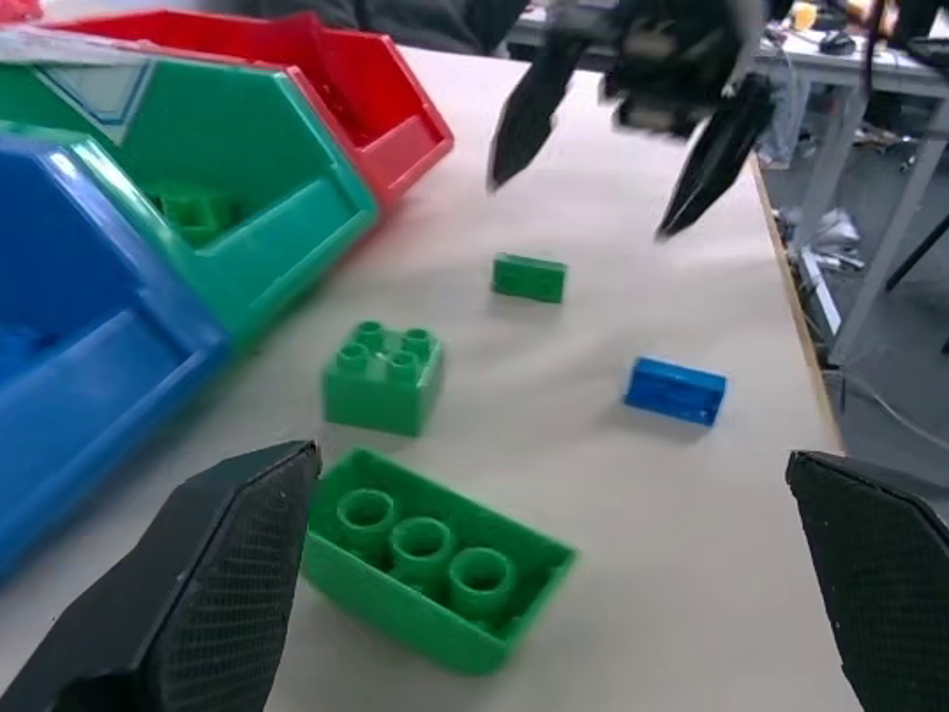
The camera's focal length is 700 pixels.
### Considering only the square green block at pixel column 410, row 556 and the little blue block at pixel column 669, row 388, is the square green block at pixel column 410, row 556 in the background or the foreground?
the foreground

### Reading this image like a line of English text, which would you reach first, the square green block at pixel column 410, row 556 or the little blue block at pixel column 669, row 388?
the square green block

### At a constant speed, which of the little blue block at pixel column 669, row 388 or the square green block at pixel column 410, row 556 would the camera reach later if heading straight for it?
the little blue block

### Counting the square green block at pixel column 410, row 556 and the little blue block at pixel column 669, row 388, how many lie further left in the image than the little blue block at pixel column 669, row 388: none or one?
one

